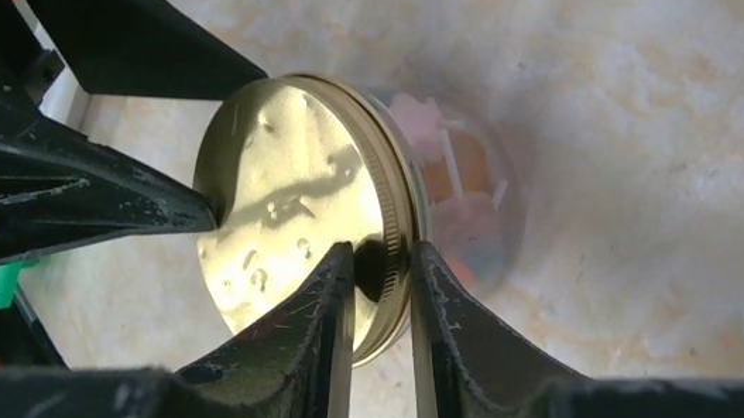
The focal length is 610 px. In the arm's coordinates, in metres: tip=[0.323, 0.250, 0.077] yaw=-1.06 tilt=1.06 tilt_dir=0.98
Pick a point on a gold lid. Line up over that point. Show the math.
Gold lid: at (298, 174)
Where the gripper would land: (385, 254)
Gap right in the picture: about -0.025 m
Gap up in the picture: about 0.020 m
Picture right, in the arm's axes = (cos(yaw), sin(yaw)) = (cos(-1.06), sin(-1.06)) = (0.489, -0.872)
Picture up, in the arm's axes = (-sin(yaw), cos(yaw)) = (0.872, 0.489)
Move = gap right * picture right + gap up * picture up = -0.025 * (0.489, -0.872) + 0.020 * (0.872, 0.489) = (0.005, 0.032) m
New position = tip + move = (0.323, 0.250) + (0.005, 0.032) = (0.328, 0.282) m
Distance to move = sqrt(0.005^2 + 0.032^2) = 0.032 m
Lined up to begin with (within 0.02 m)? 0.032 >= 0.02, so no
